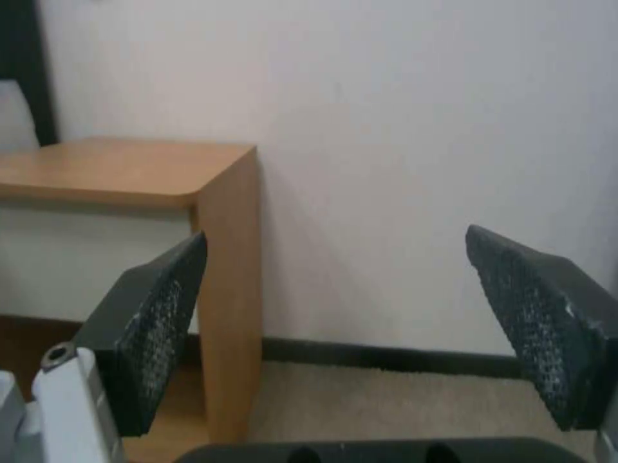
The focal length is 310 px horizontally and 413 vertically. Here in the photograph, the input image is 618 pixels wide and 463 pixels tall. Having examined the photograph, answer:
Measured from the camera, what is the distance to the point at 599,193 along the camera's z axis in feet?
2.177

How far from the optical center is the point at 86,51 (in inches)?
26.49

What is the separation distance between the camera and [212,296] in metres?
0.475

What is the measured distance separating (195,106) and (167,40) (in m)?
0.110

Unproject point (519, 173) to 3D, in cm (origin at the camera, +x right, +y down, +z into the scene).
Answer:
(45.0, -9.5, 66.1)

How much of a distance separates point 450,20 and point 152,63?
0.610 metres

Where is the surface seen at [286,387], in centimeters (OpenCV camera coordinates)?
(-5.7, 29.8, 79.8)

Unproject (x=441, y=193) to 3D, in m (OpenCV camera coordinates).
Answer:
(0.295, -0.065, 0.696)

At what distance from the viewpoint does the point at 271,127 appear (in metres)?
0.688

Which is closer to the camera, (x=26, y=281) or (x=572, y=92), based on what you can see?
(x=26, y=281)

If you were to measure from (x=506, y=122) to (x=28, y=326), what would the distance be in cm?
98.3

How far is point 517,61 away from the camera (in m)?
0.593

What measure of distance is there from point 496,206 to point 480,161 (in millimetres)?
92

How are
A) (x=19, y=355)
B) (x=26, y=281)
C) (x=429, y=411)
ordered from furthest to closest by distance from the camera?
(x=429, y=411)
(x=19, y=355)
(x=26, y=281)

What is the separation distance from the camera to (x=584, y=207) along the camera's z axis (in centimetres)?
67.8

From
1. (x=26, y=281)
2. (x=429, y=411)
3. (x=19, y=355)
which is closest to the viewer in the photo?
(x=26, y=281)

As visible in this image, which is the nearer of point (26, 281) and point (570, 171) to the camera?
point (26, 281)

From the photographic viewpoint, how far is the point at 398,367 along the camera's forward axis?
0.861 metres

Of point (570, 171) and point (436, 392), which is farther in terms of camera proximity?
point (436, 392)

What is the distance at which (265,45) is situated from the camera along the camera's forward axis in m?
0.634

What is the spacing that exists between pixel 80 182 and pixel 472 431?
34.01 inches

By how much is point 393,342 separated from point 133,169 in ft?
2.232

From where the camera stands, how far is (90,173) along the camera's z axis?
46.3cm
